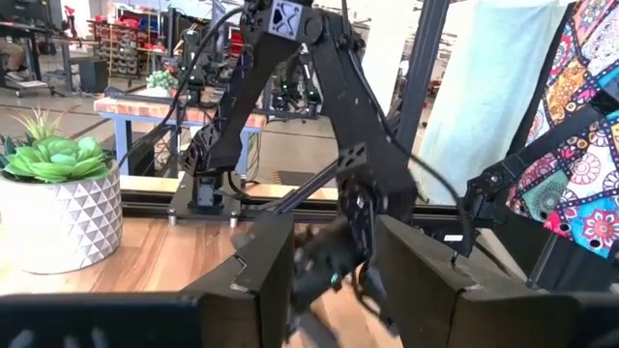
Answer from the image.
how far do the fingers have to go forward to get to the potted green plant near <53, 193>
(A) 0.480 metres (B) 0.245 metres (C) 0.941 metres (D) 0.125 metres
B
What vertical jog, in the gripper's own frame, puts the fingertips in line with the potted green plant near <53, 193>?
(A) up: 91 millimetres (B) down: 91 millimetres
B
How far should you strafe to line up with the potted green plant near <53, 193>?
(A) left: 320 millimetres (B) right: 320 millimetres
A
